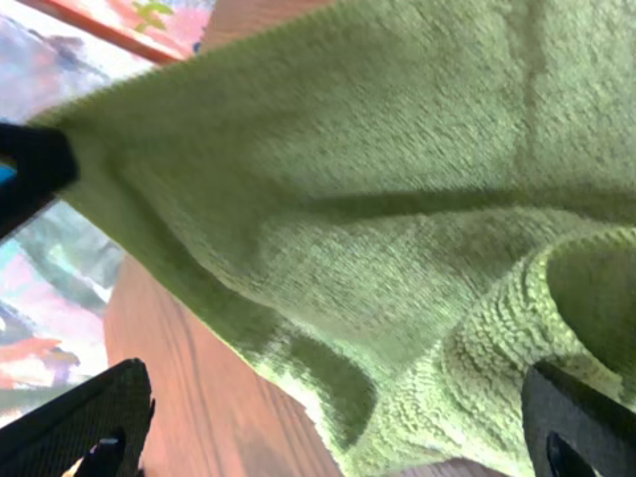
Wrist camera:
* **the lime-green cloth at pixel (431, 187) forward distance from tips along the approach axis:** 2.5 in
* **horizontal and vertical fingertip correction for the lime-green cloth:** right: 1.3 in and up: 1.1 in
